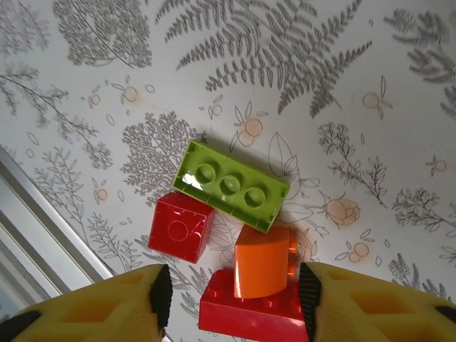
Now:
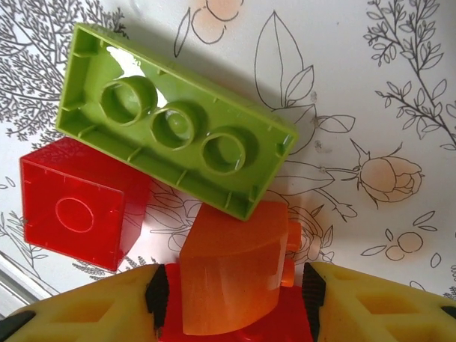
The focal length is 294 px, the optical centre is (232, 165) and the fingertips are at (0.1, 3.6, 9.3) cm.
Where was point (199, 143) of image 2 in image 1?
[242, 192]
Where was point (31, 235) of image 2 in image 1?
[152, 243]
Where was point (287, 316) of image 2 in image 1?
[292, 294]
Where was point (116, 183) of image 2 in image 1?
[202, 212]
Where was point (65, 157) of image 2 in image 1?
[176, 200]
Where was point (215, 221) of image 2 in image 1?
[250, 233]
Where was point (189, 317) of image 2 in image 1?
[238, 285]
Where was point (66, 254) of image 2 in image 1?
[169, 253]
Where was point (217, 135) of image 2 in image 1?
[251, 188]
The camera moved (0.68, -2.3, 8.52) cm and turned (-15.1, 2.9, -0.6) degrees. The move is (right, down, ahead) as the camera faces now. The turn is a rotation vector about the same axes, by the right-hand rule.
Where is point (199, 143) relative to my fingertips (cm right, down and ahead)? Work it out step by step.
In image 1: (242, 192)
Lens distortion: small
Corrected for the turn = (242, 192) rotated by (15.1, -2.9, 0.6) degrees = (227, 114)
Parallax in y = 114 - 143 = -29 px
Pixels from centre = 114 - 165 = -51 px
Depth = (focal length × move down - pixels from centre × move ahead) / parallax = (294 × (-2.3) - (-51) × 8.52) / (-29) = (-676.2 - (-434.52)) / (-29) = -241.68 / (-29) = 8.3 cm
Right of the camera = (x - centre x) × depth / focal length = (199 - 232) × 8.3 / 294 = -0.9 cm
Down from the camera = (y - centre y) × depth / focal length = (143 - 165) × 8.3 / 294 = -0.6 cm
From the fingertips = (right, down, depth) - fingertips = (-0.9, -0.6, 8.3) - (0.1, 3.6, 9.3) = (-1.0, -4.2, -1.0) cm
Is that point where the fingertips would close? no
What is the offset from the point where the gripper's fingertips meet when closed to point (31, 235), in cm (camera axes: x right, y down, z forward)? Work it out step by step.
In image 1: (152, 243)
Lens distortion: small
Corrected for the turn = (152, 243) rotated by (15.1, -2.9, 0.6) degrees = (138, 163)
Parallax in x = 138 - 31 = 107 px
Pixels from centre = 138 - 232 = -94 px
Depth = (focal length × move right - pixels from centre × move ahead) / parallax = (294 × 0.68 - (-94) × 8.52) / 107 = (199.92 - (-800.88)) / 107 = 1000.8 / 107 = 9.4 cm
Right of the camera = (x - centre x) × depth / focal length = (31 - 232) × 9.4 / 294 = -6.4 cm
Down from the camera = (y - centre y) × depth / focal length = (235 - 165) × 9.4 / 294 = 2.2 cm
From the fingertips = (right, down, depth) - fingertips = (-6.4, 2.2, 9.4) - (0.1, 3.6, 9.3) = (-6.5, -1.4, 0.1) cm
Is that point where the fingertips would close? no
